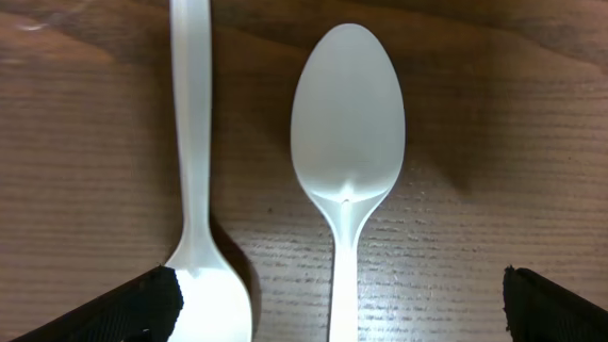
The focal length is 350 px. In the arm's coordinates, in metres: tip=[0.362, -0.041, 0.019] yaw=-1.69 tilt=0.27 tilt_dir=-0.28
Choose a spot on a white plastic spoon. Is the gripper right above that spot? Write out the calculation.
White plastic spoon: at (348, 106)
Going straight down, the gripper lands at: (331, 243)
Error right in the image ≈ 0.005 m
Error up in the image ≈ 0.048 m
Image right, in the arm's axes = (cos(yaw), sin(yaw)) = (cos(-1.69), sin(-1.69)) = (-0.119, -0.993)
Image up, in the arm's axes = (-sin(yaw), cos(yaw)) = (0.993, -0.119)
Move = error right × image right + error up × image up = 0.005 × (-0.119, -0.993) + 0.048 × (0.993, -0.119) = (0.047, -0.011) m
Target = tip + move = (0.362, -0.041) + (0.047, -0.011) = (0.409, -0.052) m
Distance to move = √(0.047² + (-0.011)²) = 0.048 m
Lined up (within 0.02 m)? 0.048 ≥ 0.02, so no
